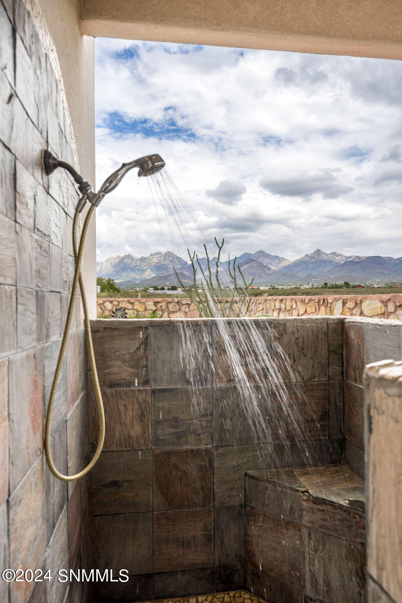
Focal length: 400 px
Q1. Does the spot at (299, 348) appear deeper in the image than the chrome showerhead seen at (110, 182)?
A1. yes

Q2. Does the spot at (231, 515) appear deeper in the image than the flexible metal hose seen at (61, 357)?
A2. yes

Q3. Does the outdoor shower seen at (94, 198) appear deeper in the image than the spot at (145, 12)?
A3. no

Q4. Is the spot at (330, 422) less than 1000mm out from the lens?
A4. no

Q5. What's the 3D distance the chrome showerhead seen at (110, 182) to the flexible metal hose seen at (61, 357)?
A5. My estimate is 51.5cm.

